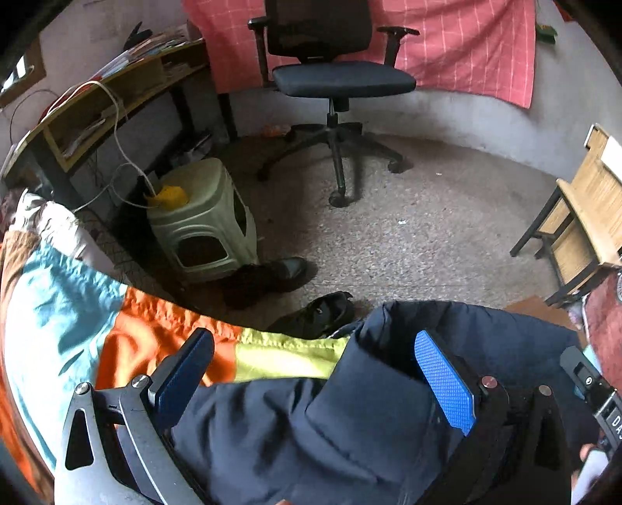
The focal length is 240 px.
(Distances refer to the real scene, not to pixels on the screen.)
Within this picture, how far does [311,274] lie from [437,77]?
48.81 inches

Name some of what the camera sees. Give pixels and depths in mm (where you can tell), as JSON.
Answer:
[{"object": "navy puffer jacket", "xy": [311, 427]}, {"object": "pale green plastic stool", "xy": [202, 222], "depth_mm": 519}, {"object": "desk", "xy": [97, 101]}, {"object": "black office chair", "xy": [334, 78], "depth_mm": 565}]

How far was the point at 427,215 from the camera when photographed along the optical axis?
2.904ft

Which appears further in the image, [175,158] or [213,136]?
[213,136]

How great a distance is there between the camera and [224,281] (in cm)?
73.0

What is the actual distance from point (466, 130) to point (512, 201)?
1.749 ft

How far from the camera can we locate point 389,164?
104.5 centimetres

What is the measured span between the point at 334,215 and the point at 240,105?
907 millimetres

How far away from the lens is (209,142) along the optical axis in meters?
1.217

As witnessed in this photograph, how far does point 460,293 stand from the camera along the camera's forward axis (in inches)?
27.47

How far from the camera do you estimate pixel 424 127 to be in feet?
3.820

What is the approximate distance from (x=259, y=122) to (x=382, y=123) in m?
0.723

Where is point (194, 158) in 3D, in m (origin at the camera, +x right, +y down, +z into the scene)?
(-0.641, -0.572, 1.113)

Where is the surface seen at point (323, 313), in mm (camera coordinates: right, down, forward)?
(32, 137, 633)

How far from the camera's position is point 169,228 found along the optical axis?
1.657 ft

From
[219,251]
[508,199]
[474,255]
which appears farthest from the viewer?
[508,199]

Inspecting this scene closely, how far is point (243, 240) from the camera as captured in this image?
0.650m

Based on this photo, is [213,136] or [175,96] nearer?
[175,96]
